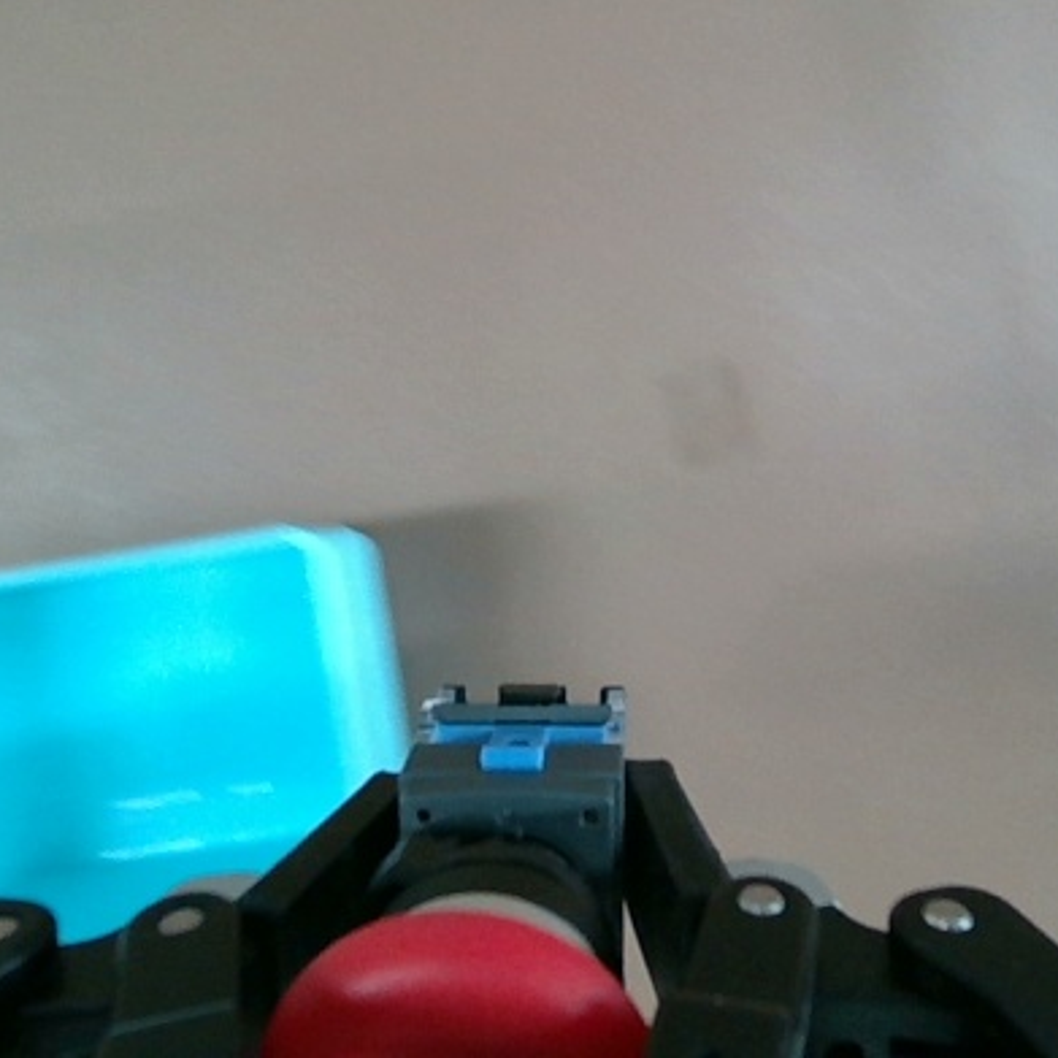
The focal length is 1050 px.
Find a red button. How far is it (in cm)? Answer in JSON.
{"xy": [450, 994], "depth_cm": 9.3}
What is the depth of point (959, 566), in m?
0.314
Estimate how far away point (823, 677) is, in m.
0.316
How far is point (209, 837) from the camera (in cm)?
31.9
